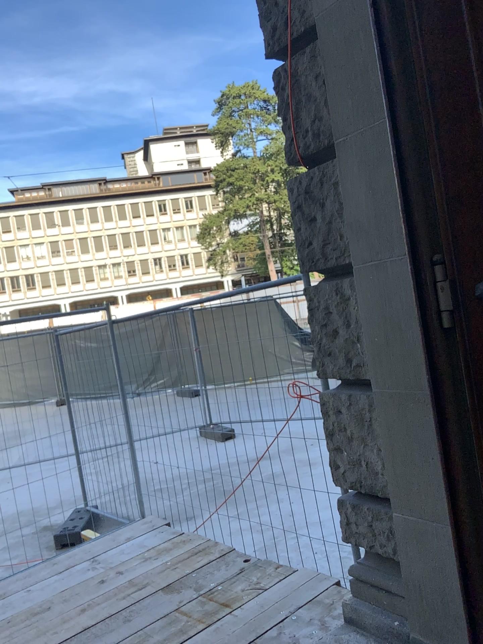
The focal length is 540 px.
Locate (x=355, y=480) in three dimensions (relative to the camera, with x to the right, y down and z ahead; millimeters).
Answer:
(512, 741, 2412)

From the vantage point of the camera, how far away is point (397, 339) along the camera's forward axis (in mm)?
2062

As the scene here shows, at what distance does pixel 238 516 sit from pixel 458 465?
141 inches

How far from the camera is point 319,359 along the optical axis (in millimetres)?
2518

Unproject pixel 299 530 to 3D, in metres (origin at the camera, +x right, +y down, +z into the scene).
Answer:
(0.48, 1.74, 4.35)

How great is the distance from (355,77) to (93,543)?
11.8 ft

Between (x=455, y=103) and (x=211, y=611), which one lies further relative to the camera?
(x=211, y=611)

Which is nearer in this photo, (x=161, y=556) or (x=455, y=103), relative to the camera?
(x=455, y=103)

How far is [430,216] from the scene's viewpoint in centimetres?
169

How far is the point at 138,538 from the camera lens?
3.92 meters

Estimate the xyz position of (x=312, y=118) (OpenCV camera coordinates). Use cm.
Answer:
(31, -84, 230)

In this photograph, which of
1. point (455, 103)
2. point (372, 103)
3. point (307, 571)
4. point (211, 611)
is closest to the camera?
point (455, 103)

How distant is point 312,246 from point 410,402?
844mm

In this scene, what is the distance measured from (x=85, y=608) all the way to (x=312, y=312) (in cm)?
215

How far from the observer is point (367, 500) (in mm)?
2389

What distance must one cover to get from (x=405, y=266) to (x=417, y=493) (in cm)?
85

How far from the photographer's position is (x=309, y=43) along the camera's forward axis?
225 centimetres

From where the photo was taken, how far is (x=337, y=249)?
2.35m

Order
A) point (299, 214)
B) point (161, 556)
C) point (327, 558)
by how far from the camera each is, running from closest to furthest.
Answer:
point (299, 214)
point (161, 556)
point (327, 558)

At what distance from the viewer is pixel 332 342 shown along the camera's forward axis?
2.46m

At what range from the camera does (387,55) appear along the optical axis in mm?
1717

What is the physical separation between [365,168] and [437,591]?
5.28ft

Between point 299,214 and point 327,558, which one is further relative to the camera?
point 327,558
